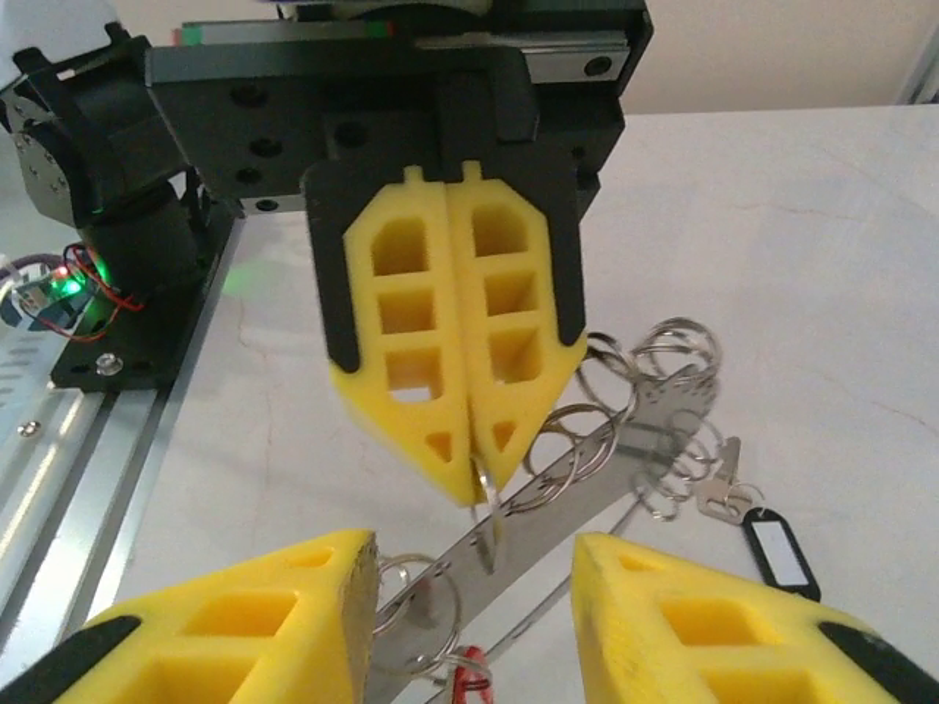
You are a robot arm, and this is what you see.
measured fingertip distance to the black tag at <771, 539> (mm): 222
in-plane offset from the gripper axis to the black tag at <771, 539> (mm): 136 right; 121 down
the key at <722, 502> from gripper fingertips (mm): 223
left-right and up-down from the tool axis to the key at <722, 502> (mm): 121 right; 117 down
